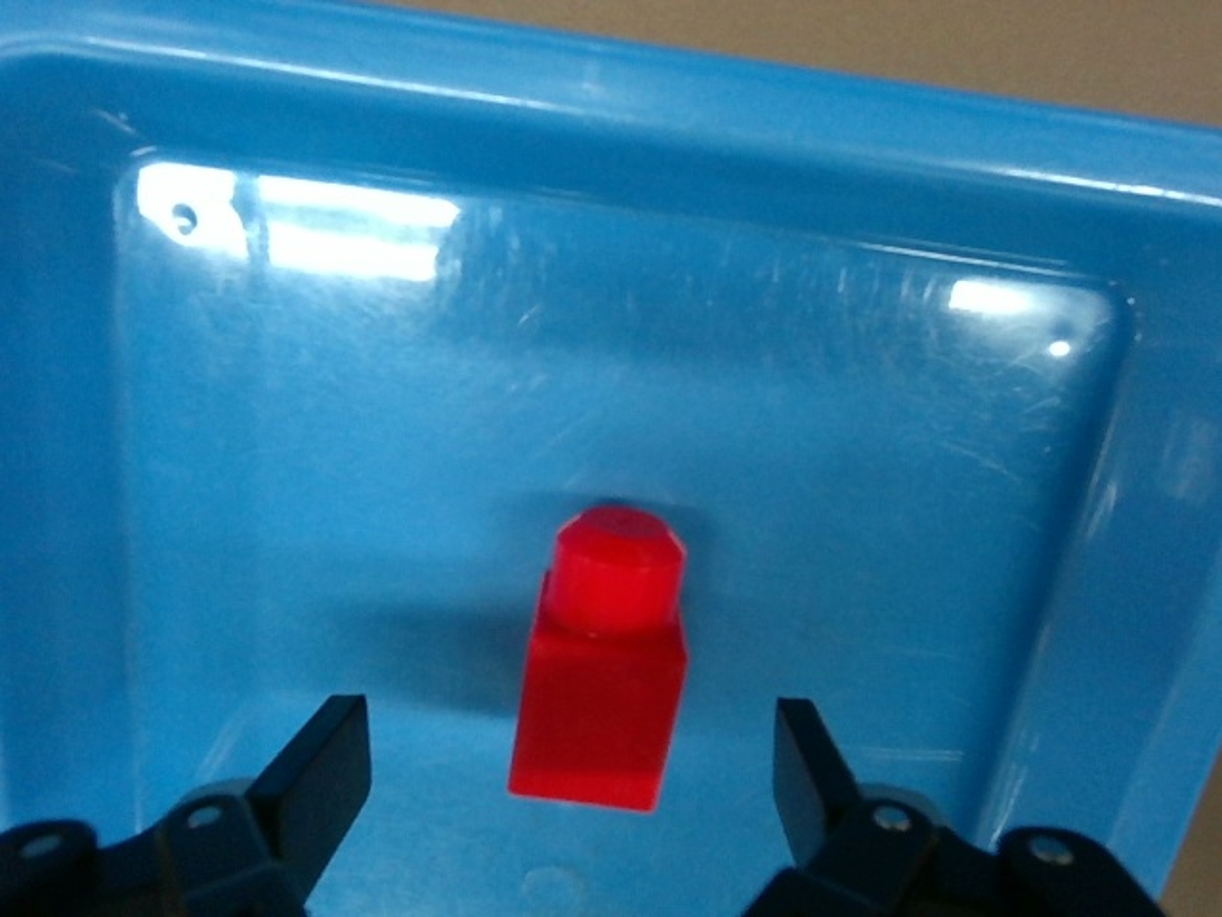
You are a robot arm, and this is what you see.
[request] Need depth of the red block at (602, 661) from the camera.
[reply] Its depth is about 14.7 cm.
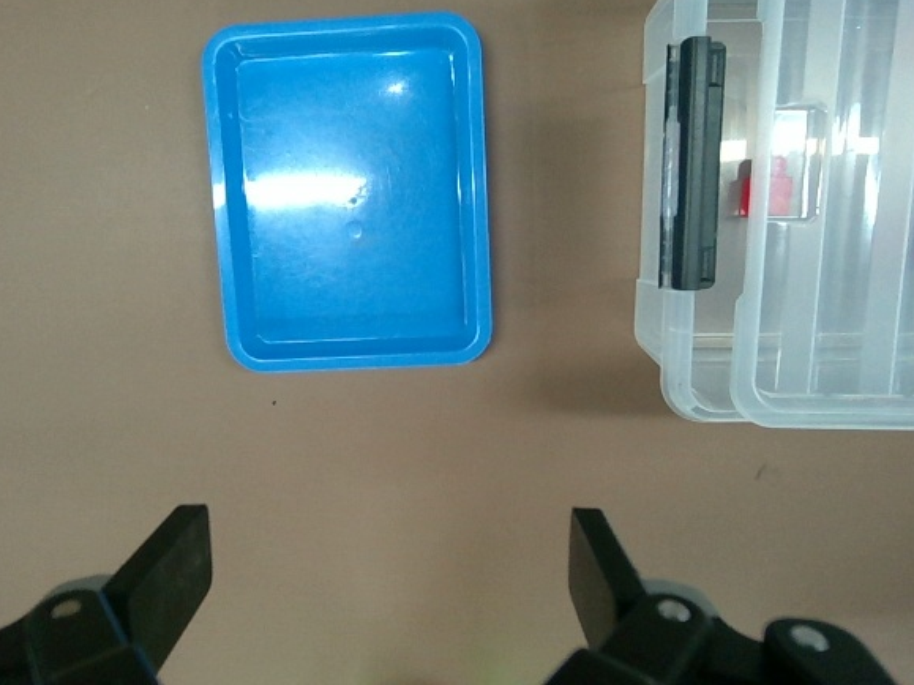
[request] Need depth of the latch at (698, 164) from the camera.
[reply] Its depth is about 44.1 cm.
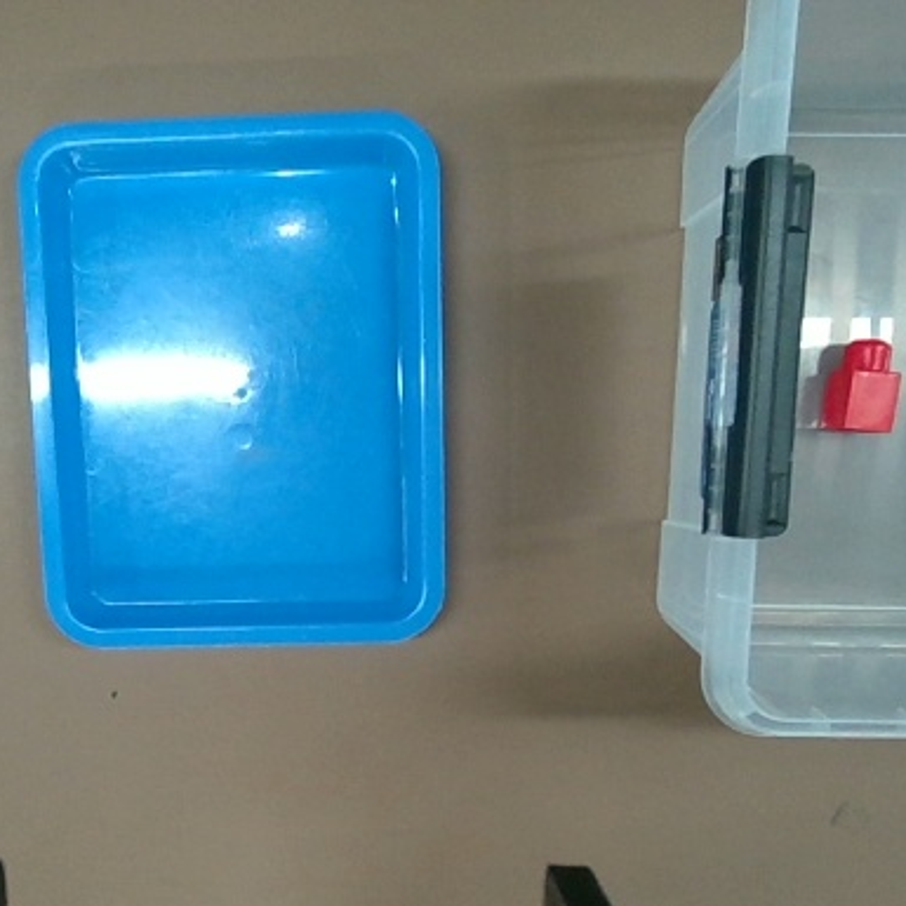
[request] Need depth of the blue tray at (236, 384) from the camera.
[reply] Its depth is about 61.1 cm.
